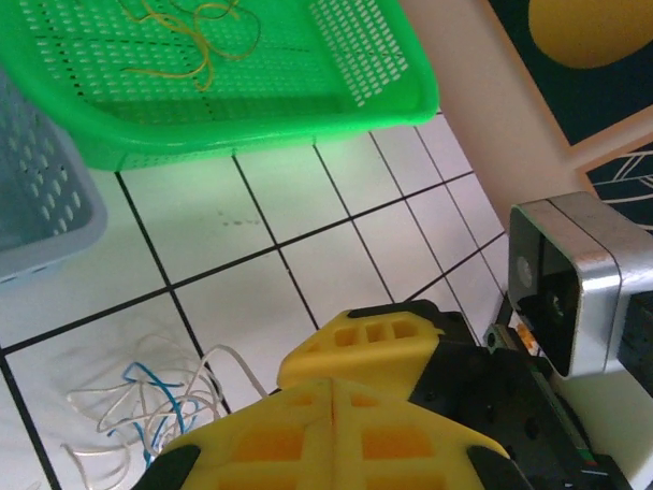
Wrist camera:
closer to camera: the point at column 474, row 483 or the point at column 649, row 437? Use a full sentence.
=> Comparing the point at column 474, row 483 with the point at column 649, row 437, the nearer to the camera is the point at column 474, row 483.
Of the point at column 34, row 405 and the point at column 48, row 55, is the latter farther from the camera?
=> Yes
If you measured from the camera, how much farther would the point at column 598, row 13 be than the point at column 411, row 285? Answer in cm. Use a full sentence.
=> The range offset of the point at column 598, row 13 beyond the point at column 411, row 285 is 9.5 centimetres.
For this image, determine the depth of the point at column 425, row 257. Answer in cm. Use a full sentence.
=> Relative to the camera, the point at column 425, row 257 sits at a depth of 48.2 centimetres.
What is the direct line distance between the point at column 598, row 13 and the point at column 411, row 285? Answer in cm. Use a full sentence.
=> The distance of the point at column 598, row 13 from the point at column 411, row 285 is about 43.7 centimetres.
